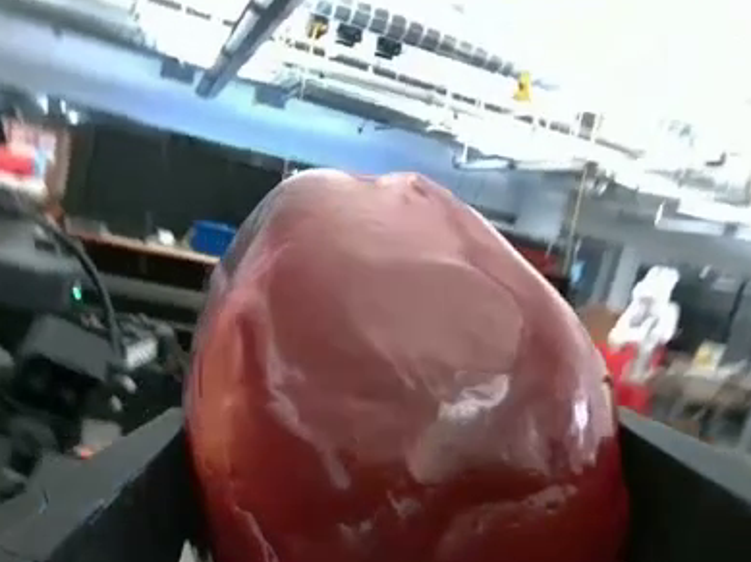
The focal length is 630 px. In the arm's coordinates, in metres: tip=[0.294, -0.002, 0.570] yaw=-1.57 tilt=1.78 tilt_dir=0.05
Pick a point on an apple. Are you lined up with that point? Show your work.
Apple: pixel (402, 421)
Spot straight below the gripper: (390, 430)
Offset right in the picture ≈ -0.005 m
Offset up in the picture ≈ -0.033 m
Picture right, in the arm's axes = (cos(yaw), sin(yaw)) = (cos(-1.57), sin(-1.57)) = (0.001, -1.000)
Picture up, in the arm's axes = (-sin(yaw), cos(yaw)) = (1.000, 0.001)
Move = offset right × picture right + offset up × picture up = -0.005 × (0.001, -1.000) + (-0.033) × (1.000, 0.001) = (-0.033, 0.005) m
New position = tip + move = (0.294, -0.002) + (-0.033, 0.005) = (0.261, 0.003) m
Length of the move = √((-0.033)² + 0.005²) = 0.033 m
Lined up (within 0.02 m)? 0.033 ≥ 0.02, so no
